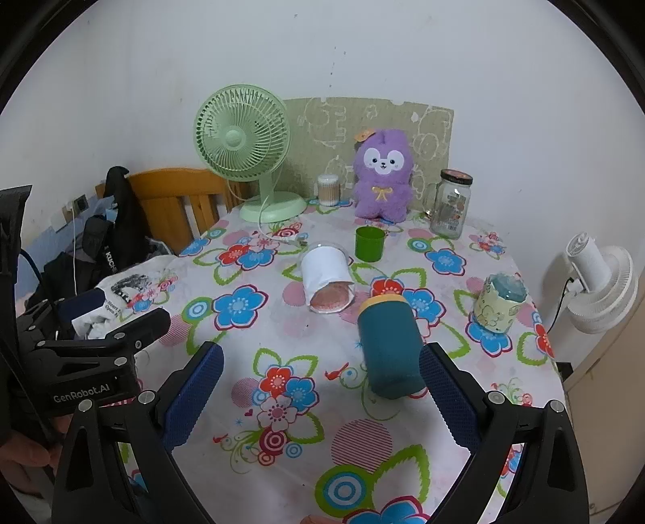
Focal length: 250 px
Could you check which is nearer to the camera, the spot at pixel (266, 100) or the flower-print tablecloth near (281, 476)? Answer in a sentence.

The nearer to the camera, of the spot at pixel (266, 100) and the flower-print tablecloth near (281, 476), is the flower-print tablecloth near (281, 476).

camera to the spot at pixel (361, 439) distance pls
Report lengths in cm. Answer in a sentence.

The spot at pixel (361, 439) lies at roughly 20.0 centimeters from the camera.

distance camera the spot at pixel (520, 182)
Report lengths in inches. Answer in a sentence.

Relative to the camera, the spot at pixel (520, 182) sits at a depth of 18.5 inches.

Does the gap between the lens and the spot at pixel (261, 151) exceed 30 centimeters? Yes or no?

yes

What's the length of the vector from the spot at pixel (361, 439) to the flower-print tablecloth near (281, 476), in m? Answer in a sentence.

In the real scene, the spot at pixel (361, 439) and the flower-print tablecloth near (281, 476) are separated by 0.085 meters, point to point.

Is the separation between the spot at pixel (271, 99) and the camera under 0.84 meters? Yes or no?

yes

